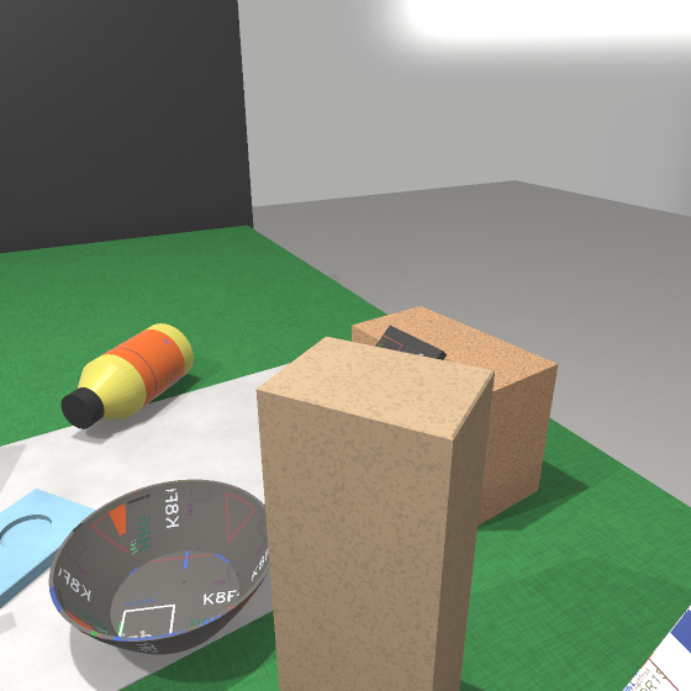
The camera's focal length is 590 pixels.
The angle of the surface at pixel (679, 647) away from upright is 32°.
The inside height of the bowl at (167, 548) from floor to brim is 3.5 centimeters.
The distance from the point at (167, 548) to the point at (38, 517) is 9.4 centimeters.
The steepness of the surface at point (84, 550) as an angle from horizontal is 61°.
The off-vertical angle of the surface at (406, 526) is 0°.
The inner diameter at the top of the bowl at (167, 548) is 11.0 centimeters.
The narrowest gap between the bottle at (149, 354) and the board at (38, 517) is 6.5 centimeters.
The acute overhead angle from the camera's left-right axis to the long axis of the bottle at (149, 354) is 70°.
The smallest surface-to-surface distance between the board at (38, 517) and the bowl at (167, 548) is 3.8 centimeters.
